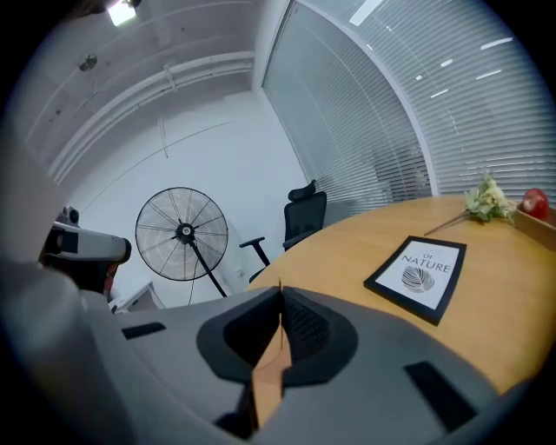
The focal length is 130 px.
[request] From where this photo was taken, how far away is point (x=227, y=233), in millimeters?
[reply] 1085 mm.
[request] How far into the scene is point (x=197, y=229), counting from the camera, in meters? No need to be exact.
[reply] 1.01 m.
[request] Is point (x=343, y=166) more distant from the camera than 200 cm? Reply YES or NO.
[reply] NO.
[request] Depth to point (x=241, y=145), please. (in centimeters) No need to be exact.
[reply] 135 cm.
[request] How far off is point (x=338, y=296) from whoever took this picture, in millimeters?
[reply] 230 mm.
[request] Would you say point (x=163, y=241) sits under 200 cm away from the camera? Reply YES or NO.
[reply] YES.
